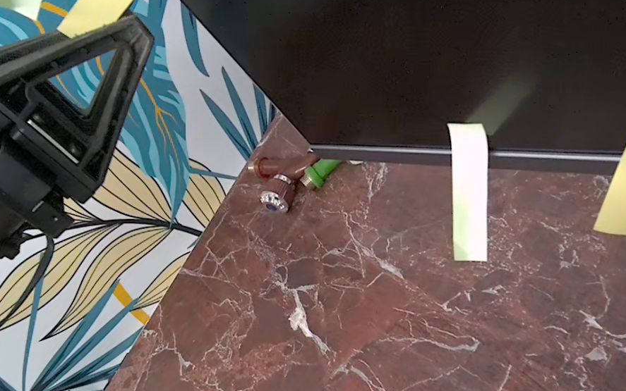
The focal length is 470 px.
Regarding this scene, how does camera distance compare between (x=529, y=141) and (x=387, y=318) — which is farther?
(x=387, y=318)

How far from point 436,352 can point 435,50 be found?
0.28m

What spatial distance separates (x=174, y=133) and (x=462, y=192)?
0.50 meters

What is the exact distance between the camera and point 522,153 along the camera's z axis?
10.47 inches

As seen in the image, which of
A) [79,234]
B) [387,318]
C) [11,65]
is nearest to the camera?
[11,65]

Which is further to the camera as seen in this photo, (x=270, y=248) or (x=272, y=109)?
(x=272, y=109)

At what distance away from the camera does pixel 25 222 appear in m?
0.26

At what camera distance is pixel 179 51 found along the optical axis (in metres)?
0.66

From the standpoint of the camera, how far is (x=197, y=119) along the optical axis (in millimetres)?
702

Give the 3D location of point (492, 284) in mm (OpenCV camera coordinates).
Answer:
(162, 76, 425)

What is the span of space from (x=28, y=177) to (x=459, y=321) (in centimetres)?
35.0

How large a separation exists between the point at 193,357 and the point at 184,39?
0.39 meters

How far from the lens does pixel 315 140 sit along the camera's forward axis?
0.35 meters

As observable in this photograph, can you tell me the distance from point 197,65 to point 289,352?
397mm

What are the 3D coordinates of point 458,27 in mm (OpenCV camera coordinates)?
(60, -64, 209)

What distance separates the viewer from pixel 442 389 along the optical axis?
397 mm

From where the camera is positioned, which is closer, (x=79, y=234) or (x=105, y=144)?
(x=105, y=144)

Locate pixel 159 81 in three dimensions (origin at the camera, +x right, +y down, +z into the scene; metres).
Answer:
(-0.205, -0.137, 0.650)

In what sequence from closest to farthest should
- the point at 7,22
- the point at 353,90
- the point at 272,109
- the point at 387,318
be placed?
1. the point at 353,90
2. the point at 387,318
3. the point at 7,22
4. the point at 272,109

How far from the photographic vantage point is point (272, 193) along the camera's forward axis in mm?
585

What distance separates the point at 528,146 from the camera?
0.26m

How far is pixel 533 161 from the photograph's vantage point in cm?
26.7

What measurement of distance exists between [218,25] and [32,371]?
55.8cm
